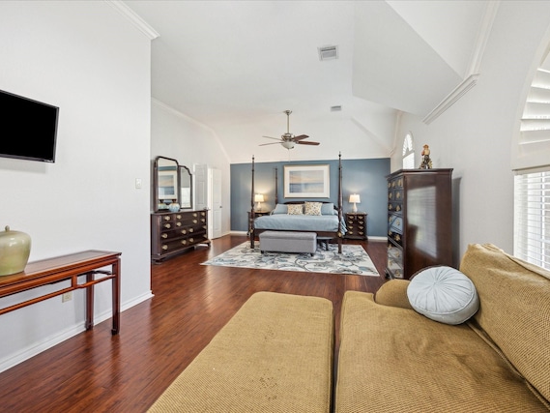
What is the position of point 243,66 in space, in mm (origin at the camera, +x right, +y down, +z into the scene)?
(-460, -2026, 3545)

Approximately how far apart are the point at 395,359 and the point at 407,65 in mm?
2848

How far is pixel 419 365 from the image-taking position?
3.29 feet

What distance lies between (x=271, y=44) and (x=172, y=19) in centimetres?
112

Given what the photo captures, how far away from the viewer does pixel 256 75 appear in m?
3.82

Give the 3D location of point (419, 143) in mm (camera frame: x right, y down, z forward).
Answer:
(2379, -1029, 3988)

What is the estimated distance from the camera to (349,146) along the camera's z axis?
6.66 metres

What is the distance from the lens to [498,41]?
1.94 meters

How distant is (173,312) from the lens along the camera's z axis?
8.28ft

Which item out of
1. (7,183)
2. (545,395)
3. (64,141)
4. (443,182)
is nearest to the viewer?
(545,395)

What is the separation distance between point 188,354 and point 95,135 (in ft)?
6.80

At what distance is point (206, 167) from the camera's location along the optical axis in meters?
6.38

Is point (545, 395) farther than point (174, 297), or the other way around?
point (174, 297)

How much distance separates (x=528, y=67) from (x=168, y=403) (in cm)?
277

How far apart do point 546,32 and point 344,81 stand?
2725mm

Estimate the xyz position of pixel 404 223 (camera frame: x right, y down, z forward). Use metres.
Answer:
(1.50, 0.20, 2.82)

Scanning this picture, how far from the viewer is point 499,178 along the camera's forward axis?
197 cm

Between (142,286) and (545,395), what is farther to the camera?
(142,286)

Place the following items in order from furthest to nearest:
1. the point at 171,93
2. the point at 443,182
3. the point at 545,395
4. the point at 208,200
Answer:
the point at 208,200 → the point at 171,93 → the point at 443,182 → the point at 545,395

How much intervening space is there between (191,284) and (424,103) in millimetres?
3885

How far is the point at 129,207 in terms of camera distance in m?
2.63

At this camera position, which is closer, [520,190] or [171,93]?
[520,190]

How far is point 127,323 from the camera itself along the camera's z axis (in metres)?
2.30
